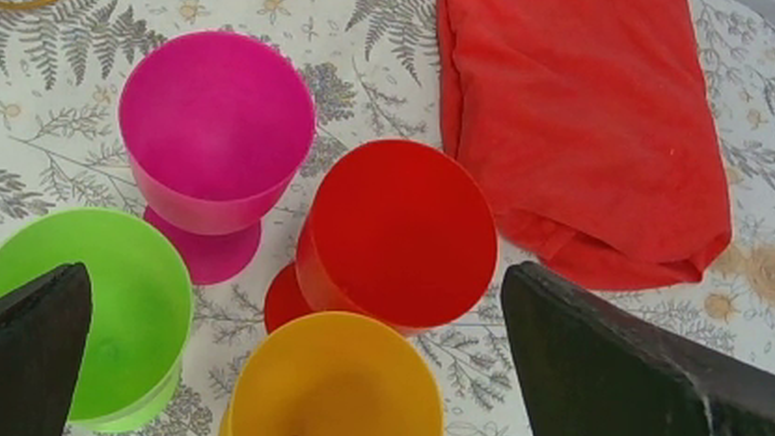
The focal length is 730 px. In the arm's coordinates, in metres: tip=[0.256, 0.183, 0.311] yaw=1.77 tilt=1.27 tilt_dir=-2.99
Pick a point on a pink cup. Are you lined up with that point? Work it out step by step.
Pink cup: pixel (217, 112)
Going straight down, the gripper lands at: (245, 374)
Error right in the picture ≈ -0.014 m
Error up in the picture ≈ 0.137 m
Picture right, in the arm's axes = (cos(yaw), sin(yaw)) = (cos(1.77), sin(1.77)) = (-0.198, 0.980)
Picture up, in the arm's axes = (-sin(yaw), cos(yaw)) = (-0.980, -0.198)
Move = error right × picture right + error up × picture up = -0.014 × (-0.198, 0.980) + 0.137 × (-0.980, -0.198) = (-0.131, -0.041) m
New position = tip + move = (0.256, 0.183) + (-0.131, -0.041) = (0.125, 0.142) m
Length of the move = √((-0.131)² + (-0.041)²) = 0.137 m
Lined up (within 0.02 m)? 0.137 ≥ 0.02, so no
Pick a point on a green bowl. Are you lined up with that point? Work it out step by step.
Green bowl: pixel (131, 371)
Going straight down, the gripper lands at: (245, 374)
Error right in the picture ≈ -0.045 m
Error up in the picture ≈ 0.004 m
Picture right, in the arm's axes = (cos(yaw), sin(yaw)) = (cos(1.77), sin(1.77)) = (-0.198, 0.980)
Picture up, in the arm's axes = (-sin(yaw), cos(yaw)) = (-0.980, -0.198)
Move = error right × picture right + error up × picture up = -0.045 × (-0.198, 0.980) + 0.004 × (-0.980, -0.198) = (0.005, -0.045) m
New position = tip + move = (0.256, 0.183) + (0.005, -0.045) = (0.261, 0.138) m
Length of the move = √(0.005² + (-0.045)²) = 0.045 m
Lined up (within 0.02 m)? 0.045 ≥ 0.02, so no
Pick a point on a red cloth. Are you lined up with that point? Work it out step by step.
Red cloth: pixel (574, 107)
Going straight down, the gripper lands at: (245, 374)
Error right in the picture ≈ 0.231 m
Error up in the picture ≈ 0.200 m
Picture right, in the arm's axes = (cos(yaw), sin(yaw)) = (cos(1.77), sin(1.77)) = (-0.198, 0.980)
Picture up, in the arm's axes = (-sin(yaw), cos(yaw)) = (-0.980, -0.198)
Move = error right × picture right + error up × picture up = 0.231 × (-0.198, 0.980) + 0.200 × (-0.980, -0.198) = (-0.242, 0.187) m
New position = tip + move = (0.256, 0.183) + (-0.242, 0.187) = (0.014, 0.370) m
Length of the move = √((-0.242)² + 0.187²) = 0.306 m
Lined up (within 0.02 m)? 0.306 ≥ 0.02, so no
